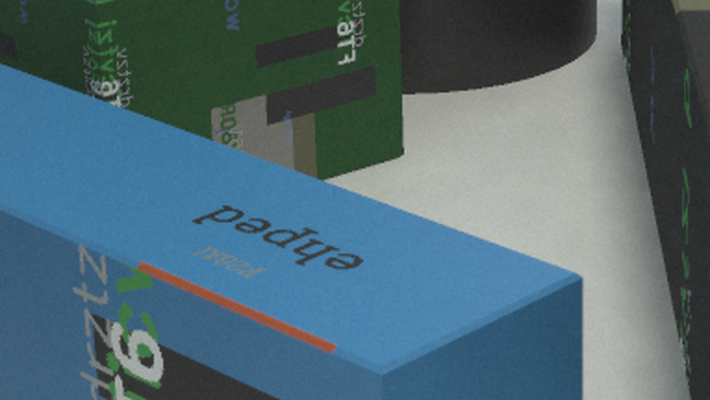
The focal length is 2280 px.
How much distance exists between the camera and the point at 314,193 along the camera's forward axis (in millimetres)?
364

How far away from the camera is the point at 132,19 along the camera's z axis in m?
0.428

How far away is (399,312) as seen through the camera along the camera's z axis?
1.059 ft

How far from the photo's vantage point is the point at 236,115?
1.473 ft

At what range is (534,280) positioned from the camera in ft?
1.085

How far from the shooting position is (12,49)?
0.458 meters

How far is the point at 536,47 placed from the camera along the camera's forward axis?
0.518m

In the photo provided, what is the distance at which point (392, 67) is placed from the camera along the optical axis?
18.43 inches

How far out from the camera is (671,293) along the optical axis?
1.331 ft

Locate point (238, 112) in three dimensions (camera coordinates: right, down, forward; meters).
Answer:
(-0.023, -0.017, 0.449)
